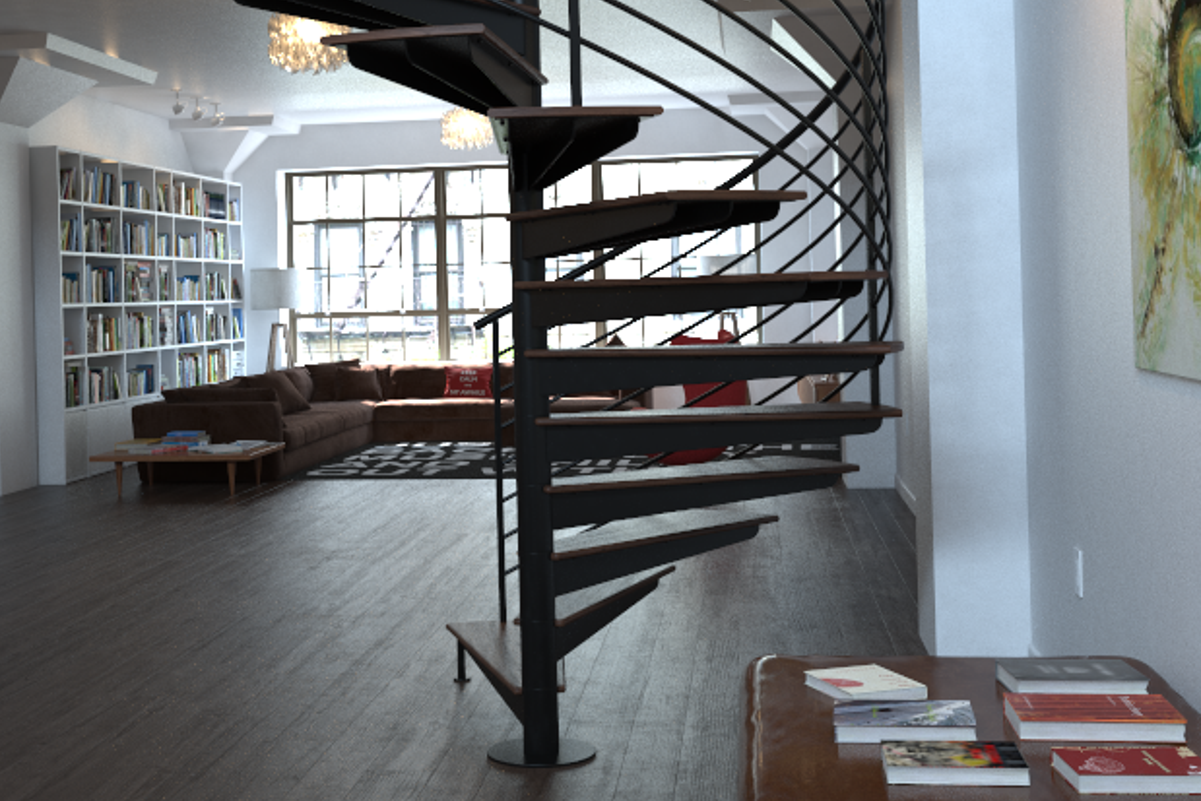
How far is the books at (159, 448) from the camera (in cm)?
1159.0
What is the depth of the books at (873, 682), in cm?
345.5
